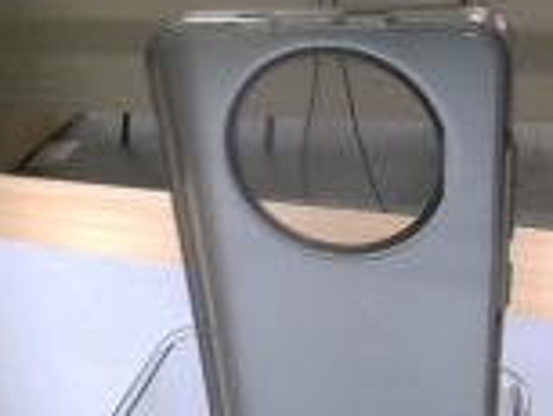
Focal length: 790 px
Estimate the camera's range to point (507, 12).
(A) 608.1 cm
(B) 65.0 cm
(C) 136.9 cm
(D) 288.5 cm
C
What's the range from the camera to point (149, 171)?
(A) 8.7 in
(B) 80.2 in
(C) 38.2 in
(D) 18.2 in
B
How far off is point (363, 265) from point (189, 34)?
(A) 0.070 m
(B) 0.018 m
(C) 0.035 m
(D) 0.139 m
A
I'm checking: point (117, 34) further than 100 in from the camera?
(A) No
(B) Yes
A
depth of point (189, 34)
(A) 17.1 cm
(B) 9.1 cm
A
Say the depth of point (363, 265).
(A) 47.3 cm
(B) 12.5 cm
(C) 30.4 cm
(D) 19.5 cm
D
